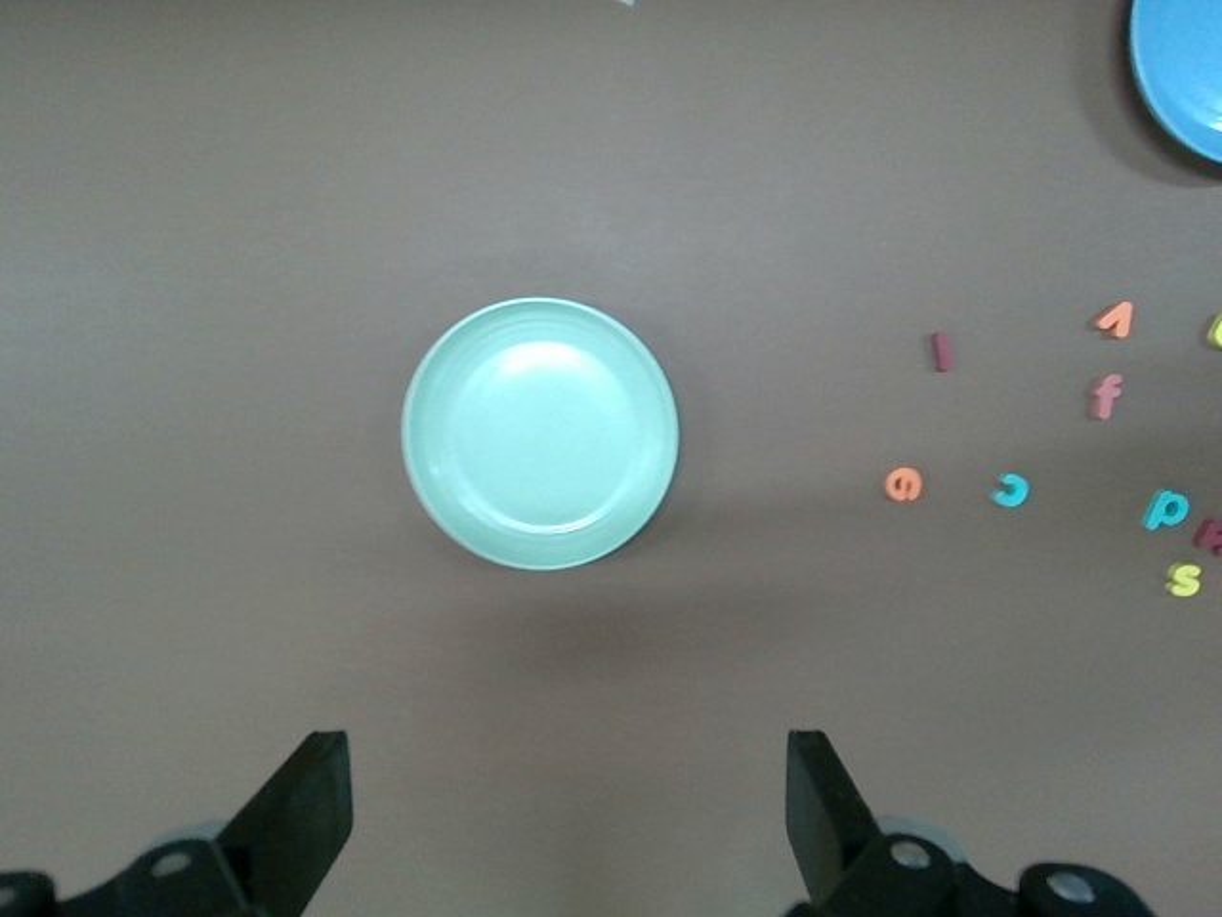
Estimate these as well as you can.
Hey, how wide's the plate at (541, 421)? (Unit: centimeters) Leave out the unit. 19.8
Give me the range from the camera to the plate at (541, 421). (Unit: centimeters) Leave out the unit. 55.5
